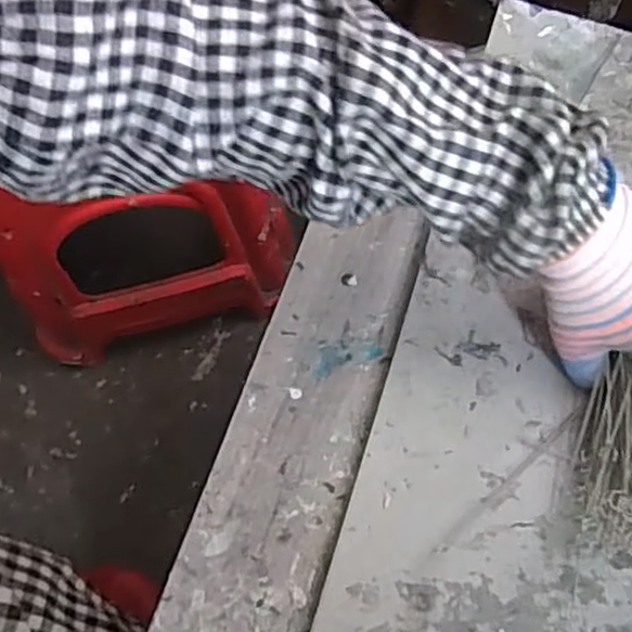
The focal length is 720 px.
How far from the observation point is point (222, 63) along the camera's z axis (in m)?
0.276

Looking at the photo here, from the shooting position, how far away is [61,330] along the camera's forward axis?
1062mm

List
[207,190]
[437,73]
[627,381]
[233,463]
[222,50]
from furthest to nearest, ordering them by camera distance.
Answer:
[207,190], [233,463], [627,381], [437,73], [222,50]

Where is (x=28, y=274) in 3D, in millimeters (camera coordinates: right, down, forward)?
(-348, -53, 923)

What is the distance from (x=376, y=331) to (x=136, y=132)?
210 millimetres

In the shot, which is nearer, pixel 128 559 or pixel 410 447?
pixel 410 447

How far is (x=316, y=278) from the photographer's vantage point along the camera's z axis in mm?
460

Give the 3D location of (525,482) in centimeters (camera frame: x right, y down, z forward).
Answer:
(11.8, 9.3, 40.4)

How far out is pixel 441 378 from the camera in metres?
0.426

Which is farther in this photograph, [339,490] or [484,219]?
[339,490]

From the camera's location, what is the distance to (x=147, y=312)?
1.024m

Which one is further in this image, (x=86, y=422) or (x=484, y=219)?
(x=86, y=422)

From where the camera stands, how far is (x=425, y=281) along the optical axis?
44.9cm

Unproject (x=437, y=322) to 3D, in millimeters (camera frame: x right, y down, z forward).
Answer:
(75, 4, 438)

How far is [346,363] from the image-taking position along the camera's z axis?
0.443 meters

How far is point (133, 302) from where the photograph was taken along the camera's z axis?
1.008m

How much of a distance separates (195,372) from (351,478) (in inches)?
29.29

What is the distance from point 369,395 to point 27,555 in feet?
0.901

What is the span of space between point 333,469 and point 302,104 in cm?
21.9

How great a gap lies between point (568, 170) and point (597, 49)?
0.789 feet

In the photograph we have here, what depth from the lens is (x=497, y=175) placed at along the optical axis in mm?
320

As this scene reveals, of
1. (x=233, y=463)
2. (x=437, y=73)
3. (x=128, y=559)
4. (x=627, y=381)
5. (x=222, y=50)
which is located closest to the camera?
(x=222, y=50)

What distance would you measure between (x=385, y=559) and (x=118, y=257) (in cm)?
94.2
